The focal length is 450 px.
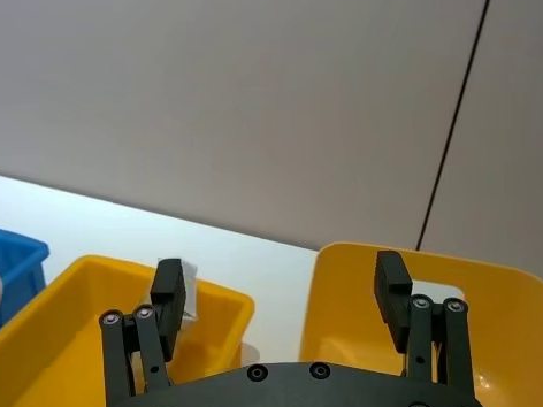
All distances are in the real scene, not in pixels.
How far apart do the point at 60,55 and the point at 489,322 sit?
56.9cm

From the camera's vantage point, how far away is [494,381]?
16.80 inches

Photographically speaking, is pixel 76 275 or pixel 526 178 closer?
pixel 76 275

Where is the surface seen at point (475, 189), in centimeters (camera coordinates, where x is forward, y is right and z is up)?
(50.5, 22.7, 1.6)

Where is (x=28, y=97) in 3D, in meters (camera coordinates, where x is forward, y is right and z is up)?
(0.599, -0.329, 0.144)

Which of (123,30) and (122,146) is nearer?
(123,30)

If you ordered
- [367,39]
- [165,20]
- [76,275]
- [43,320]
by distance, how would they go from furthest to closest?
[165,20] → [367,39] → [76,275] → [43,320]

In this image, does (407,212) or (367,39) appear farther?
(407,212)

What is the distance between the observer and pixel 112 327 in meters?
0.149

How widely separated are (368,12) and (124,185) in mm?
392

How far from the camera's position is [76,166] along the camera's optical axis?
0.638m

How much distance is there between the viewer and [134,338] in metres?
0.151

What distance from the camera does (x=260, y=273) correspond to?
0.544 metres

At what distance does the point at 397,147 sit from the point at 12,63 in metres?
0.498

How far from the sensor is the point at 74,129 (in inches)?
23.89

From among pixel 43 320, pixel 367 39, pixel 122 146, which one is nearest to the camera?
pixel 43 320

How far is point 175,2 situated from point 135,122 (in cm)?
16.1

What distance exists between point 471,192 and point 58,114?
531 mm

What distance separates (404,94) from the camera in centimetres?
47.5

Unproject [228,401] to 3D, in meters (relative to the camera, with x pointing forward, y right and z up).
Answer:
(0.108, -0.010, -0.048)

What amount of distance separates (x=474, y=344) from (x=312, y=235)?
0.234 m

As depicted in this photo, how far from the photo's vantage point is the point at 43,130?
621 millimetres

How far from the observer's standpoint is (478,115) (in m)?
0.464
